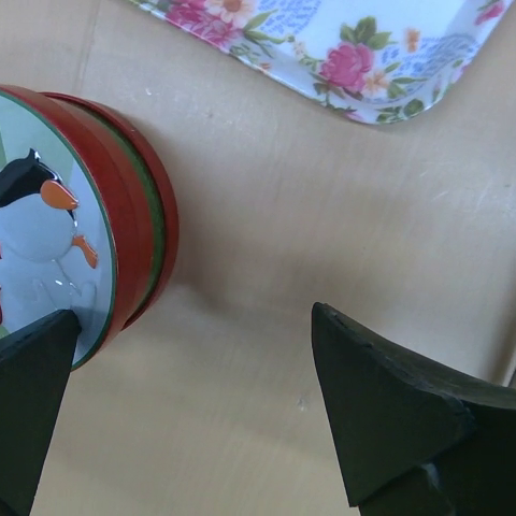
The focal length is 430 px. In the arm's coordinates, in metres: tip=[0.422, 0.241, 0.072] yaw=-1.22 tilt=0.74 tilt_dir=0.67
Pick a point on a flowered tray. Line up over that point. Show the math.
Flowered tray: at (378, 61)
Where the gripper would land: (220, 289)
Gap right in the image ≈ 0.060 m
Gap up in the image ≈ 0.087 m
Image right, in the arm's axes = (cos(yaw), sin(yaw)) = (cos(-1.22), sin(-1.22)) = (0.344, -0.939)
Image up, in the arm's axes = (-sin(yaw), cos(yaw)) = (0.939, 0.344)
Move = gap right × image right + gap up × image up = 0.060 × (0.344, -0.939) + 0.087 × (0.939, 0.344) = (0.102, -0.026) m
Target = tip + move = (0.422, 0.241) + (0.102, -0.026) = (0.524, 0.215) m
Distance to move = √(0.102² + (-0.026)²) = 0.105 m
Already lined up (within 0.02 m)? 0.105 ≥ 0.02, so no
